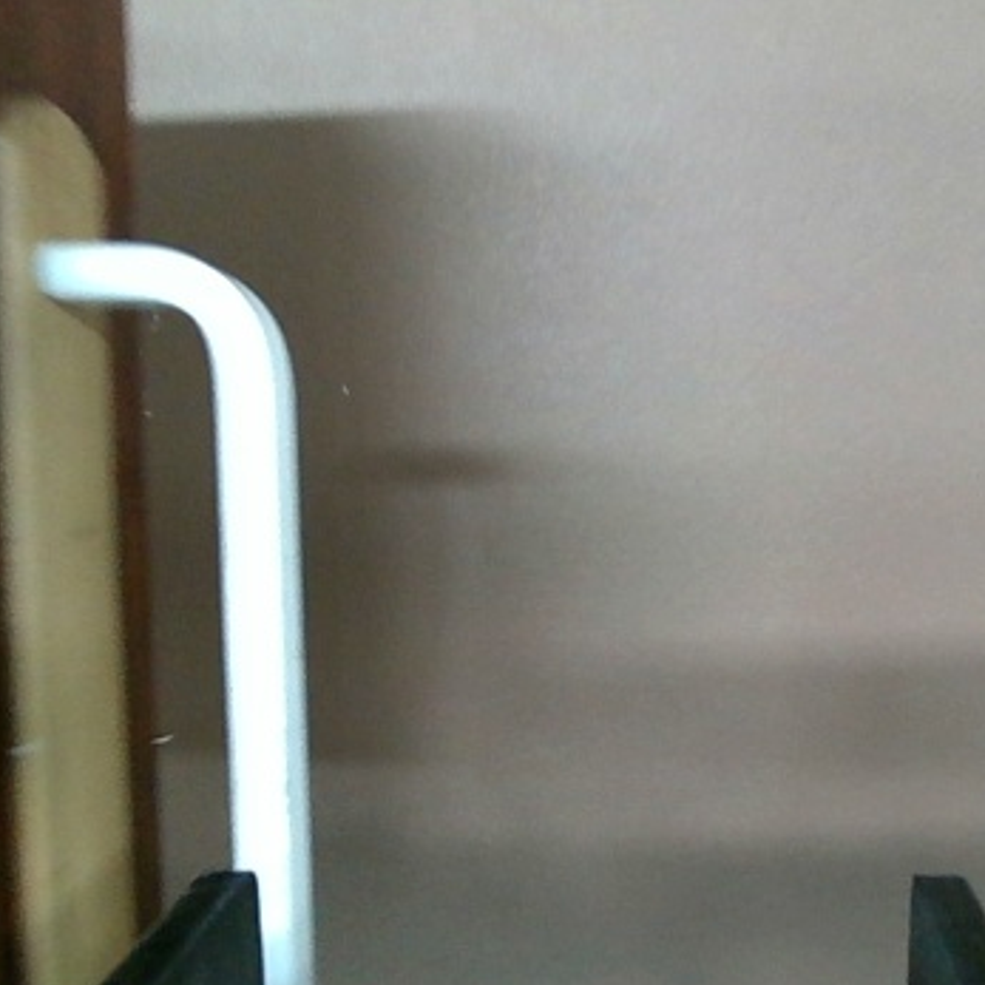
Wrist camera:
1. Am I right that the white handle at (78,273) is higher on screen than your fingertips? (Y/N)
Y
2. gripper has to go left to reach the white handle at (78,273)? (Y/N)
Y
